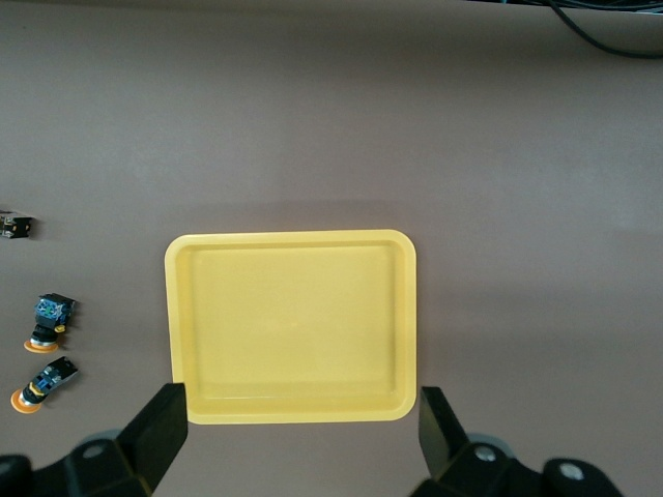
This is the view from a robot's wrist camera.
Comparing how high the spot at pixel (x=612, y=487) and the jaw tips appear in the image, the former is lower.
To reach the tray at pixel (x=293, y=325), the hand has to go left.
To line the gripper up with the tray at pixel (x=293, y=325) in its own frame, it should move 2 inches to the left and 4 inches down.
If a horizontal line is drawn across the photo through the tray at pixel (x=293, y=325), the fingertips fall below it.
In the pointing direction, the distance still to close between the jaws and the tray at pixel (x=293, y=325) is 15 inches.
